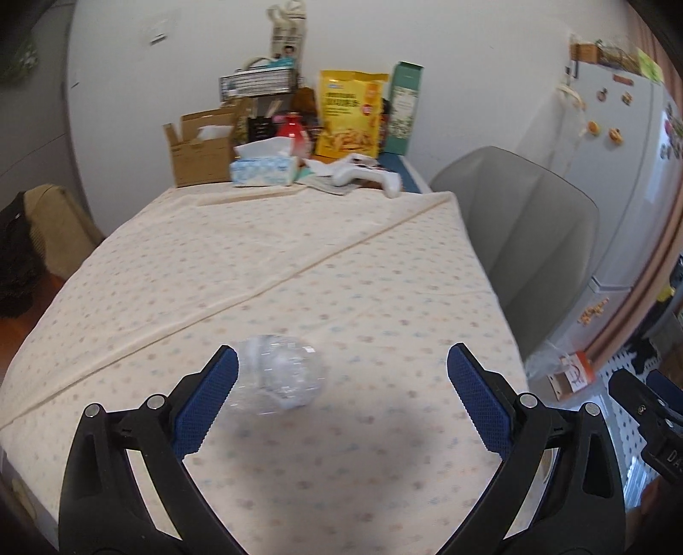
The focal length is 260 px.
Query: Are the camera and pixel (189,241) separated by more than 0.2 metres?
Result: yes
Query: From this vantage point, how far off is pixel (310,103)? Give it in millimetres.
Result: 761 millimetres from the camera.
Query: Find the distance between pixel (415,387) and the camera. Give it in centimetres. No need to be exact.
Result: 22 centimetres from the camera.
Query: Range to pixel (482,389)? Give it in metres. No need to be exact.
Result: Looks like 0.07 metres.
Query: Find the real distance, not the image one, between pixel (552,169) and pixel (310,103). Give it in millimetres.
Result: approx 1048 millimetres
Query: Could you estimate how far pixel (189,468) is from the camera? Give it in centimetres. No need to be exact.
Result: 14 centimetres from the camera.
